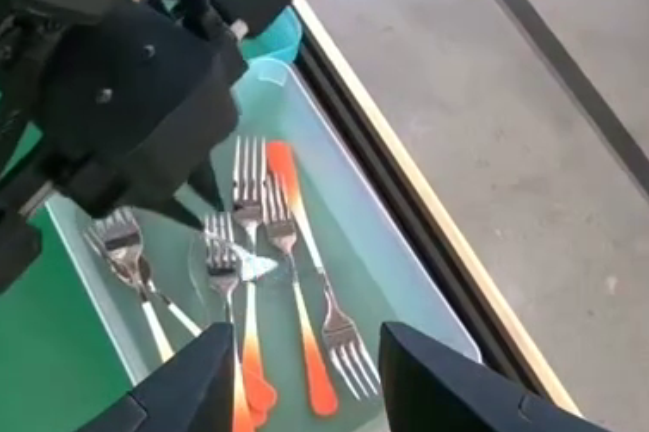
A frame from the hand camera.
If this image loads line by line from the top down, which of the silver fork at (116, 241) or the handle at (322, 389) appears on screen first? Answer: the silver fork
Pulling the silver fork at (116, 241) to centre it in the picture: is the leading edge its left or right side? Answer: right
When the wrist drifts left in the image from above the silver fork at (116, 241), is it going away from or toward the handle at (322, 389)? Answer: away from
